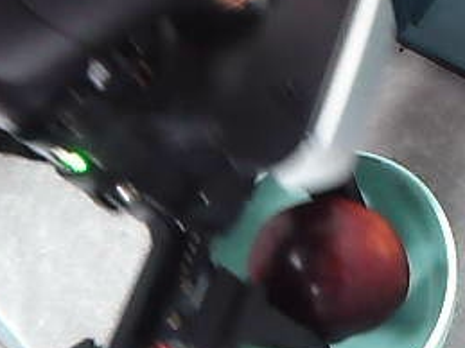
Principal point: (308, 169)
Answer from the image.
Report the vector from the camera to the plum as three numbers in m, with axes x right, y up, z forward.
[0.010, -0.035, 0.307]
